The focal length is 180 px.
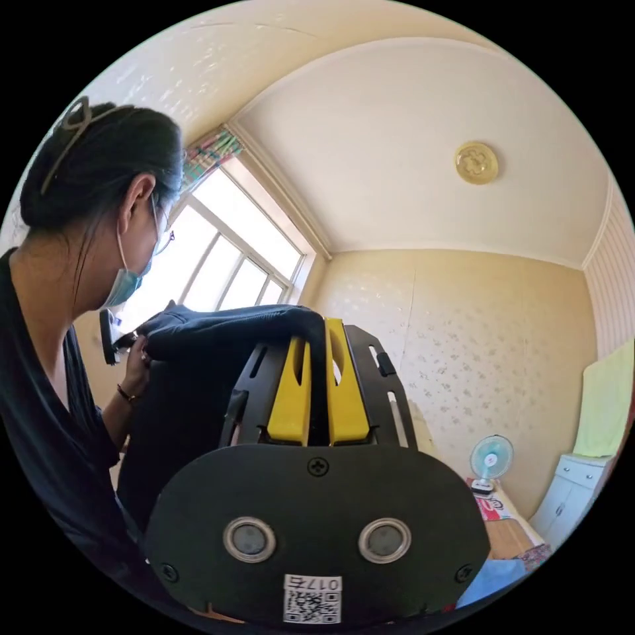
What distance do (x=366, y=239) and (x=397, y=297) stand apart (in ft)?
3.414

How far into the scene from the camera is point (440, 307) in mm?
1780

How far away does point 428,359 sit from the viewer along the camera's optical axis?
1.655 m

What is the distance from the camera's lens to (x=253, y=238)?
2.121 metres

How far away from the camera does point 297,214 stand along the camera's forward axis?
2248mm

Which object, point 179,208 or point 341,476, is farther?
point 179,208

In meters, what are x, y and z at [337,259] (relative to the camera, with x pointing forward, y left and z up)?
(2.967, -0.343, 1.079)

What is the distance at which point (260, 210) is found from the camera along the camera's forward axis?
2106 millimetres

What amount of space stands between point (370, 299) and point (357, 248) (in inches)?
40.09

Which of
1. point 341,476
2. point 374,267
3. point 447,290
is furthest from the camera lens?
point 374,267

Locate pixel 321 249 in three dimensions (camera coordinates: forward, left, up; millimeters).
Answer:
(2782, -74, 1187)

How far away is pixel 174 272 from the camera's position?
1.413 m

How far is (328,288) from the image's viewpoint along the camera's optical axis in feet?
9.195

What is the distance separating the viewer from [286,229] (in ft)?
7.981

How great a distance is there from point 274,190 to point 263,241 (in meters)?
0.679

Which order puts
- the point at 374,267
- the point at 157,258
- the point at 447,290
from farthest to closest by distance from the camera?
the point at 374,267, the point at 447,290, the point at 157,258

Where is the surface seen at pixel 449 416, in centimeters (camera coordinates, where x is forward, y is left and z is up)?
(132.5, -122.8, -84.7)

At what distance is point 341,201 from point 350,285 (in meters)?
1.155

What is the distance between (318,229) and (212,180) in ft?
5.338

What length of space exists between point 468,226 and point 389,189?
998 millimetres

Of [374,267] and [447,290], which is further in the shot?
[374,267]

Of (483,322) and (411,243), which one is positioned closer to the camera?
(483,322)

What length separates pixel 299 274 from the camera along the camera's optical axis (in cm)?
280.2
